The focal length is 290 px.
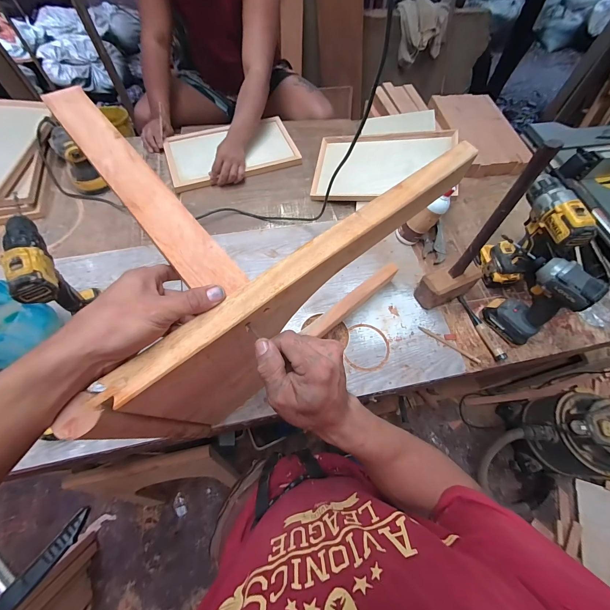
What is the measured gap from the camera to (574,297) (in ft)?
1.649

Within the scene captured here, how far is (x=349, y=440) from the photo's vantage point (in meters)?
0.296

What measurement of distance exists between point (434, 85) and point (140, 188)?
88.17 inches

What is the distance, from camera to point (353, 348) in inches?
25.85

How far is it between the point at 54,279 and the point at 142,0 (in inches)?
38.71

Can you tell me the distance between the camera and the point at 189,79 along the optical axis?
3.705ft

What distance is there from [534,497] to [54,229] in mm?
2055

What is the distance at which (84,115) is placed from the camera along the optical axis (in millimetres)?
378

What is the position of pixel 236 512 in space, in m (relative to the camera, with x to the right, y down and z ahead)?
(-0.122, 0.373, 0.514)

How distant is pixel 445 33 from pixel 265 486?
8.075 ft

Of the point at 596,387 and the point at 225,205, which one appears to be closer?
the point at 225,205

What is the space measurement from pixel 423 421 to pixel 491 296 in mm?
839

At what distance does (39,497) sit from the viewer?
1.223 meters

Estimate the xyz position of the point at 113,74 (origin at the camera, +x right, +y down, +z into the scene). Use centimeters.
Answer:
(-105.7, -127.7, 161.7)

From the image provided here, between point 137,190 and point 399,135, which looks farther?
point 399,135

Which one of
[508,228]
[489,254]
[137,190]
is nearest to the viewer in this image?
[137,190]

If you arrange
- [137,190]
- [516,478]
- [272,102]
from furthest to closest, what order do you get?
[516,478]
[272,102]
[137,190]

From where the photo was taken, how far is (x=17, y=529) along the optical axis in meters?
1.162

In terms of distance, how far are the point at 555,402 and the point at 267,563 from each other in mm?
1351

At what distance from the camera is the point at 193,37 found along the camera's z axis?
1.029 meters

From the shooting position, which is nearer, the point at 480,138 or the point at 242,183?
the point at 242,183

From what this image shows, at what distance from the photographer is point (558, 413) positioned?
109.1 centimetres

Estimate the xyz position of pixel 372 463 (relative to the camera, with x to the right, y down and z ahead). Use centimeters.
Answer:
(7.6, 17.8, 31.7)
